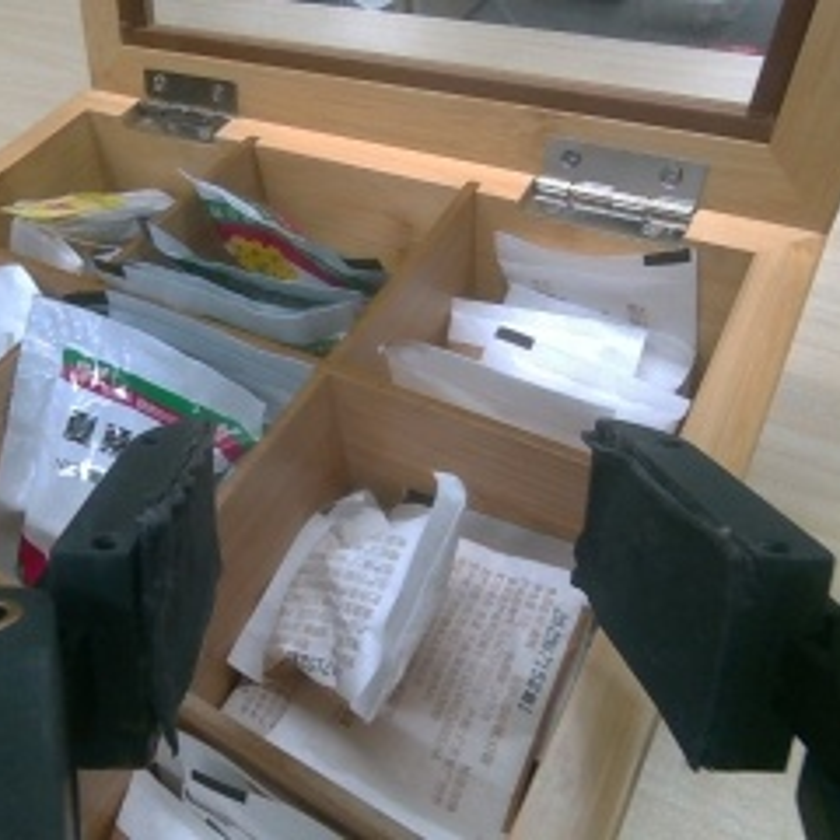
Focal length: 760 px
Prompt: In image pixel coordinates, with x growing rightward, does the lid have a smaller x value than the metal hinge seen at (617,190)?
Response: Yes.

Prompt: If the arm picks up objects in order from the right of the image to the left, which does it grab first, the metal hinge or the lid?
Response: The metal hinge.

